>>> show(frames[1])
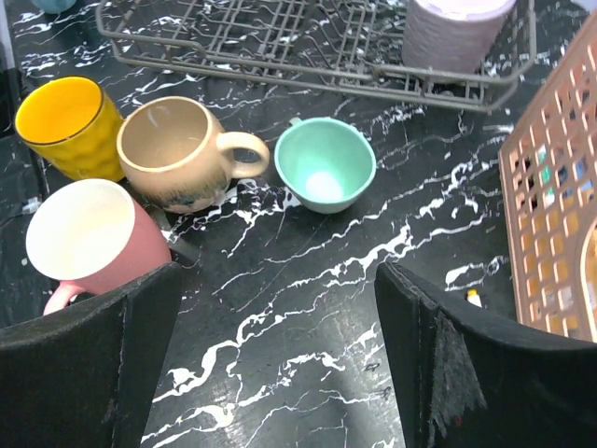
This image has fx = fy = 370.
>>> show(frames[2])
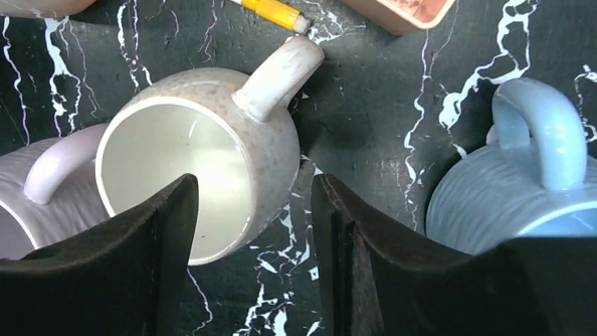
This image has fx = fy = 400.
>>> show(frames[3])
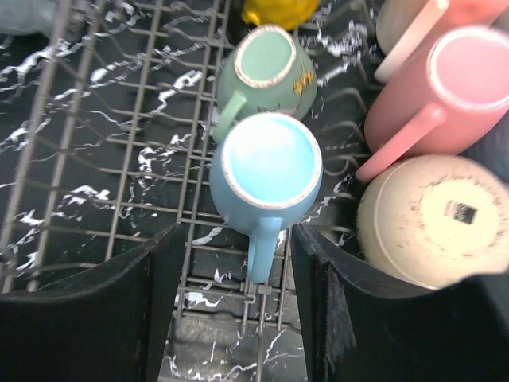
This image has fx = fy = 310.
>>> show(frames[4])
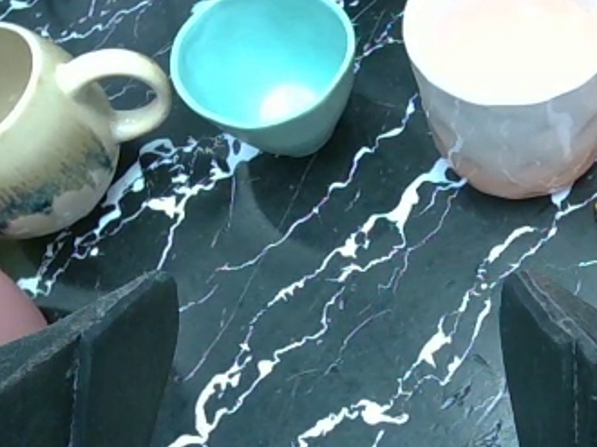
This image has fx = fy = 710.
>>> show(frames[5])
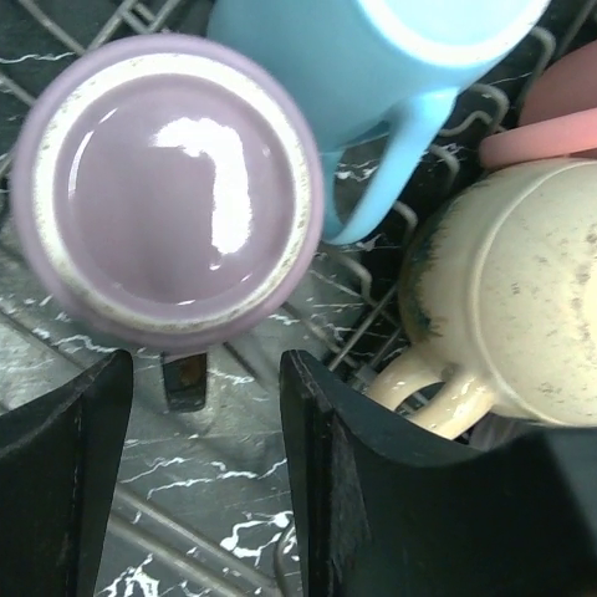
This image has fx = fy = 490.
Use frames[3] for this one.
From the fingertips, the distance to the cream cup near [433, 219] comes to 123 millimetres.
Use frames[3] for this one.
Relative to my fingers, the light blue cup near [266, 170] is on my right.
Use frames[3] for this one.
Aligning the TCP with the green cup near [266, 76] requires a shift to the right.
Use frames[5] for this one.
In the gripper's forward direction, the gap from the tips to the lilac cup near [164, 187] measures 20 millimetres.
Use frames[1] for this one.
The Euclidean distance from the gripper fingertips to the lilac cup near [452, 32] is 336 millimetres.
